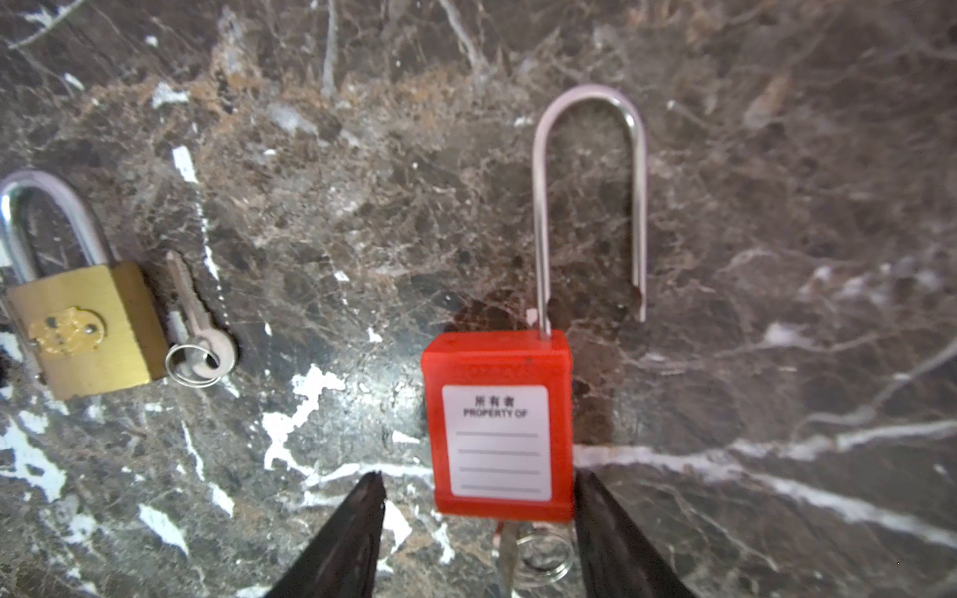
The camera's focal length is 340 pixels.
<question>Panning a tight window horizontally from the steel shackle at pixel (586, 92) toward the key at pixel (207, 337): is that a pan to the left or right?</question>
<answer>left</answer>
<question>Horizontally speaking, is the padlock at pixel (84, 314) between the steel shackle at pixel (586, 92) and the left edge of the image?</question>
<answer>yes</answer>
